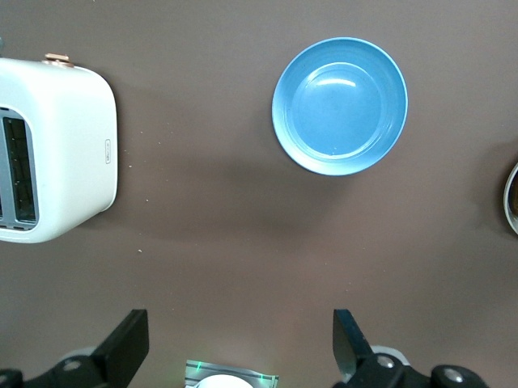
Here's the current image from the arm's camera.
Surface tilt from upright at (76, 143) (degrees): 1°
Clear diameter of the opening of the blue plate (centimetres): 18.3 cm
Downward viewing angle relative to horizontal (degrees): 73°
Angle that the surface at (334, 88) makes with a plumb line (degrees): 89°
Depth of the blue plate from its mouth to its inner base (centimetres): 2.2 cm
